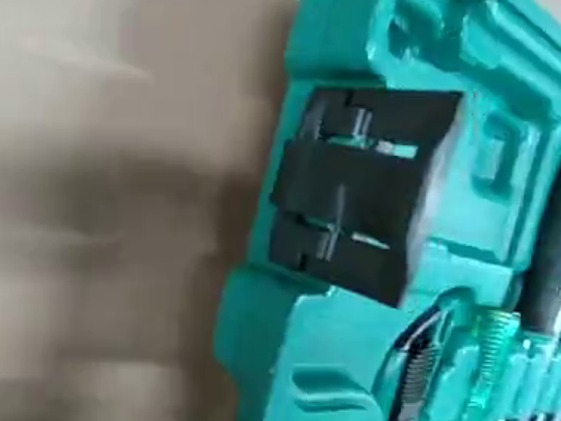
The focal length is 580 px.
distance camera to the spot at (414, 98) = 129 mm.
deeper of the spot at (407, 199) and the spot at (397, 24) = The spot at (397, 24).
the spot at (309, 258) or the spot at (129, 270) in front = The spot at (309, 258).
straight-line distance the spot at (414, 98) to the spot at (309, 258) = 42 mm.
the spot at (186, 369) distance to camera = 194 mm.
